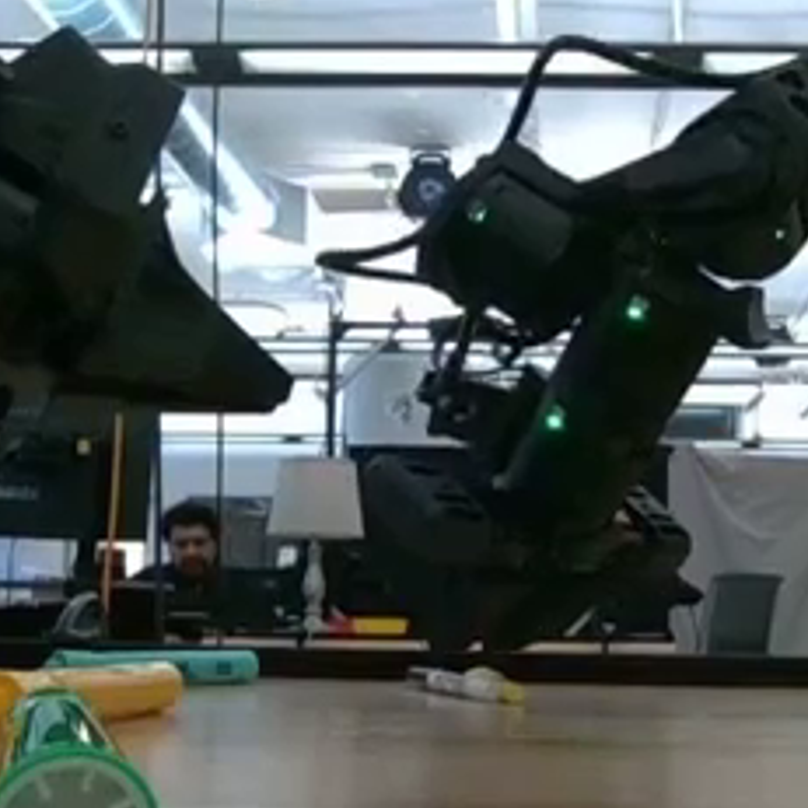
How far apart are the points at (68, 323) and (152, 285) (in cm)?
3.9
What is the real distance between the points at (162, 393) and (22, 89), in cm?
10.4
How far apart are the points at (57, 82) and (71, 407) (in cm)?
10.5
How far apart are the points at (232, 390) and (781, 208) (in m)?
0.228
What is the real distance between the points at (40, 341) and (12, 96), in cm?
7.7
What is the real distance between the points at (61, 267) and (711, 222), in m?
0.258
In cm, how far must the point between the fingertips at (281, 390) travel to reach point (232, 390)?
2.3
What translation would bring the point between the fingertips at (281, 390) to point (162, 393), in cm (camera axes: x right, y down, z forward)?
-3.7, 0.3, -1.7
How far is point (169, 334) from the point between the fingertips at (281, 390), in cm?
4.9
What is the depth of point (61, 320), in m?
0.385
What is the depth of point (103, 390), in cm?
38.3
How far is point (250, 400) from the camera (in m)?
0.407
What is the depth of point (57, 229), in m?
0.291
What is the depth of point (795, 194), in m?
0.461
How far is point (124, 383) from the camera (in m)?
0.388
